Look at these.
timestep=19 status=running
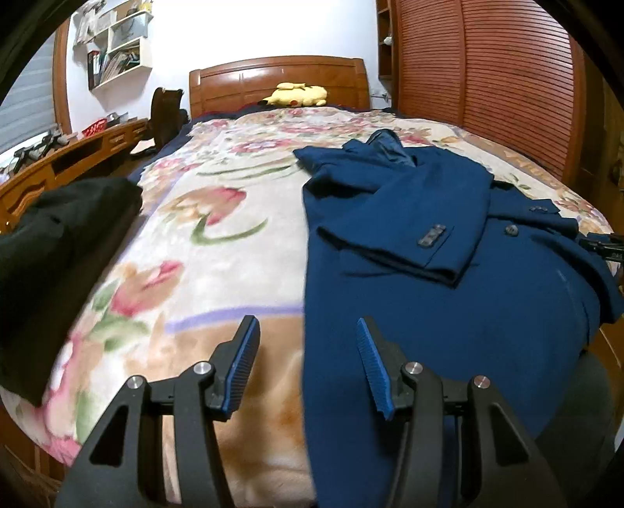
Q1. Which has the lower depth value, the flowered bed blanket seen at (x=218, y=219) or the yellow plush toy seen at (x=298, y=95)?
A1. flowered bed blanket

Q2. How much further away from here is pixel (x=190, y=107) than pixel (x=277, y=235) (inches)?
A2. 45.1

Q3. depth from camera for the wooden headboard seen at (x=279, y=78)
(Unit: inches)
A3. 57.4

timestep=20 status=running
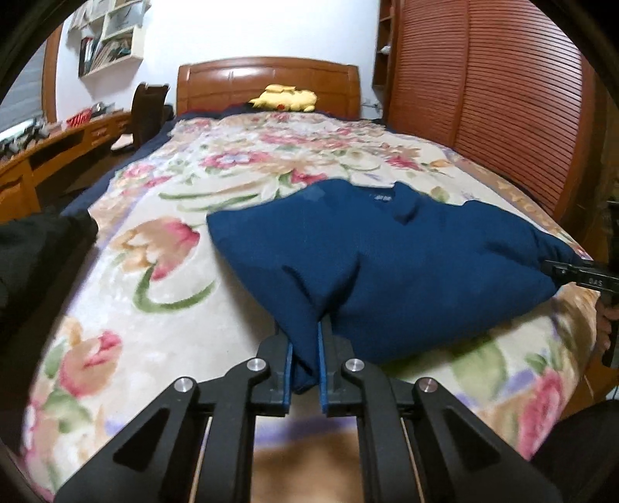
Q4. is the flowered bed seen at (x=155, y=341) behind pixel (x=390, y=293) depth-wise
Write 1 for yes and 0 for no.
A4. 1

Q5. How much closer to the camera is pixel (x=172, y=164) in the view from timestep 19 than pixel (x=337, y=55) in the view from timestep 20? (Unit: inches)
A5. 32.4

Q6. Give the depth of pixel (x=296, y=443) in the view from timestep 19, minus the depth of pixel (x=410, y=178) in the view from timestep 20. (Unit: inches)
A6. -19.1

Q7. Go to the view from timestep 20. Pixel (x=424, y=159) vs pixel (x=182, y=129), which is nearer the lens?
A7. pixel (x=424, y=159)

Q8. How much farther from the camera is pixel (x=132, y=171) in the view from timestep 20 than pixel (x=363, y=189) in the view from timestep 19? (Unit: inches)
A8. 10.0

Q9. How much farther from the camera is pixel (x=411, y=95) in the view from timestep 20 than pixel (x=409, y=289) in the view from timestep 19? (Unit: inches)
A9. 40.1

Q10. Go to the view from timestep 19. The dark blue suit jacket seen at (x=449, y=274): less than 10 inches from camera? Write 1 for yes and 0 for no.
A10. 1

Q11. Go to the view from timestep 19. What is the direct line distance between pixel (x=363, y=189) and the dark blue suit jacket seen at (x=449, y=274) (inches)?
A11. 7.2

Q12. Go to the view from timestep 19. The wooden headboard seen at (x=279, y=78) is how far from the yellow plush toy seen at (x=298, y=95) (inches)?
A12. 11.9

